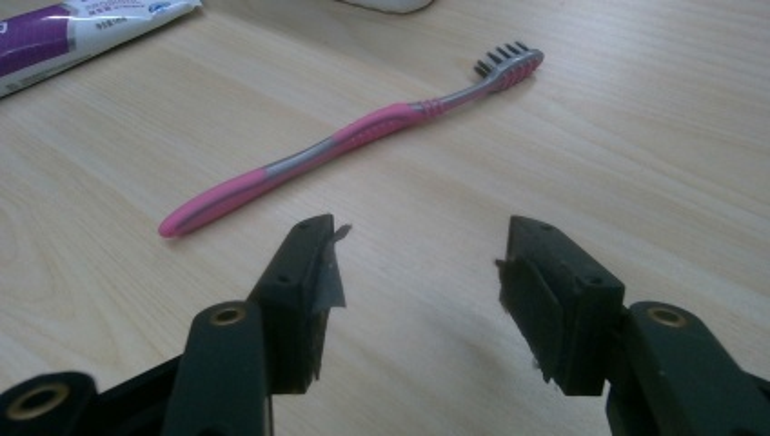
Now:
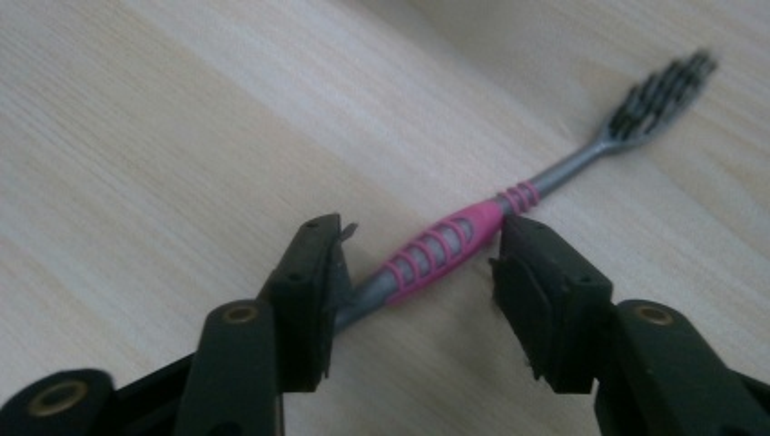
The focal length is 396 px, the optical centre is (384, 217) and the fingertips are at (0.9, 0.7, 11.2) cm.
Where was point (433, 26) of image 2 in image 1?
[365, 48]
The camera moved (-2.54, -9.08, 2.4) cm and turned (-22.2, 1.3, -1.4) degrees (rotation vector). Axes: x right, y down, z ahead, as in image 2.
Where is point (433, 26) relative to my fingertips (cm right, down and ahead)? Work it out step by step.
Match in image 1: (365, 48)
Lens distortion: small
With the camera's turn undone = (365, 48) rotated by (22.2, -1.3, 1.4) degrees = (356, -185)
Disparity in y = -185 - 26 = -211 px
Pixels from centre = -185 - 217 = -402 px
Depth = (focal length * move down - pixels from centre * move ahead) / disparity = (396 * (-9.08) - (-402) * 2.4) / (-211) = (-3595.68 - (-964.8)) / (-211) = -2630.88 / (-211) = 12.5 cm
Right of the camera = (x - centre x) * depth / focal length = (433 - 384) * 12.5 / 396 = 1.5 cm
Down from the camera = (y - centre y) * depth / focal length = (26 - 217) * 12.5 / 396 = -6.0 cm
Offset = (right, down, depth) - fingertips = (1.5, -6.0, 12.5) - (0.9, 0.7, 11.2) = (0.6, -6.7, 1.3) cm
Between the fingers? no
